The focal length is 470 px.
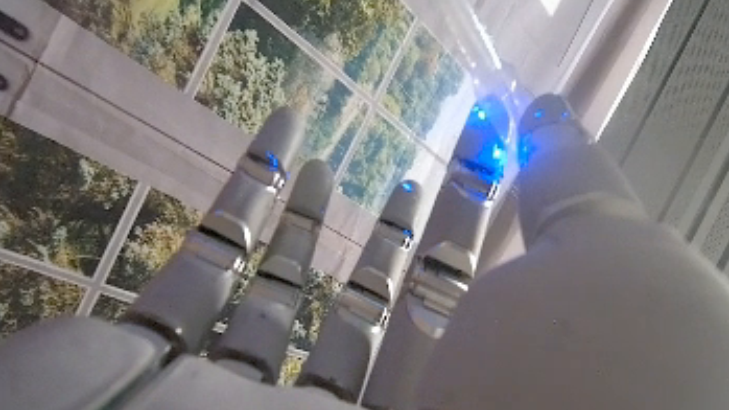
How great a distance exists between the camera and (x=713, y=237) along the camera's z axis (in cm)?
117.1

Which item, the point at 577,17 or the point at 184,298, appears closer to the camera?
the point at 184,298

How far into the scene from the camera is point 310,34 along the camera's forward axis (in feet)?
1.879

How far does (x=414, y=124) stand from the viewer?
664 millimetres

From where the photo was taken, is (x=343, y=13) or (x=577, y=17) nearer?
(x=343, y=13)

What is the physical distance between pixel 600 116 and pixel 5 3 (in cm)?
78.7

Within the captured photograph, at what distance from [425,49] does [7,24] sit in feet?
1.449

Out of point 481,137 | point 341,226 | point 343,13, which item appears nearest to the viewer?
point 481,137

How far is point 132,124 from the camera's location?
50.4cm

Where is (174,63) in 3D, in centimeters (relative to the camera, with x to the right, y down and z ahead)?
(-19.2, -12.9, 51.3)

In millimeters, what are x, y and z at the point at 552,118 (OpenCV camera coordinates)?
(48, -20, 121)

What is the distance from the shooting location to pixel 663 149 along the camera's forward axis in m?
1.389

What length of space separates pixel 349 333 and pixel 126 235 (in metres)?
0.466

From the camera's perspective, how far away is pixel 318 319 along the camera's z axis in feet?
2.161

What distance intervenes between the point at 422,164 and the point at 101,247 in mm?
417

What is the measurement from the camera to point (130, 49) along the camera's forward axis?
1.614 feet

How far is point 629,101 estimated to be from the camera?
1539mm

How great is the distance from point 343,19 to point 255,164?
1.585ft

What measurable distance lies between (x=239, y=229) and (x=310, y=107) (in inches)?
18.85

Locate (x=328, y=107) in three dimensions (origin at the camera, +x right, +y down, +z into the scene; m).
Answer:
(-0.041, -0.106, 0.600)

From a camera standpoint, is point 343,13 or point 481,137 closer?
point 481,137

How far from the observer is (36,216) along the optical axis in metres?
0.476

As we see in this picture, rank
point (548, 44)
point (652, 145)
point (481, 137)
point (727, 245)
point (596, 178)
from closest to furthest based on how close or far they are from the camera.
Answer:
point (596, 178) → point (481, 137) → point (548, 44) → point (727, 245) → point (652, 145)
